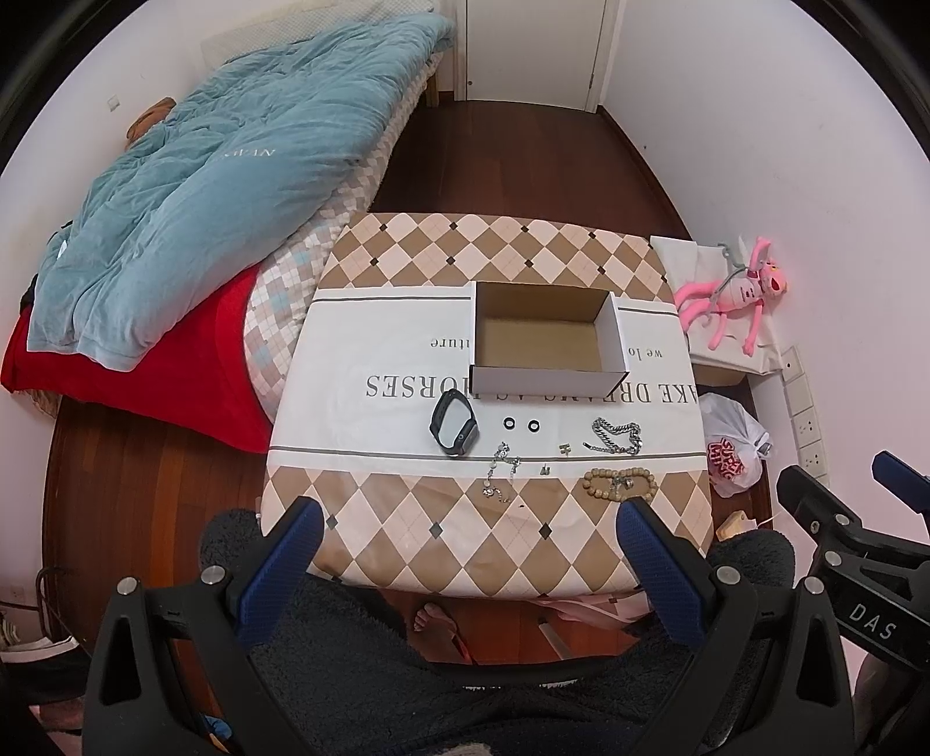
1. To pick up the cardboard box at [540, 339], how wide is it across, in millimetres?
That'd be about 192 mm.
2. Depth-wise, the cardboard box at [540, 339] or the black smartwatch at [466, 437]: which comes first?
The black smartwatch is the nearer one.
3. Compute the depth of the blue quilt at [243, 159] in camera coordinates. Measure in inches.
Roughly 15.5 in.
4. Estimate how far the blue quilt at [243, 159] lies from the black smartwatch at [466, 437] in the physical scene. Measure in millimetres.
~556 mm
